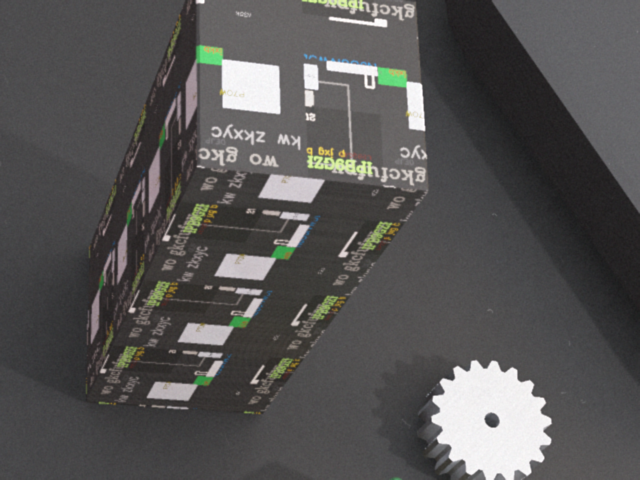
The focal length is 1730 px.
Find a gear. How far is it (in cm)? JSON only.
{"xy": [484, 425], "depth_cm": 69.7}
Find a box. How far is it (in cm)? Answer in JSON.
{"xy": [253, 198], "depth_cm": 52.0}
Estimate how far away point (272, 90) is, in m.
0.518
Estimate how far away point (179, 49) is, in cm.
54.5
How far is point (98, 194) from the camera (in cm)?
71.3
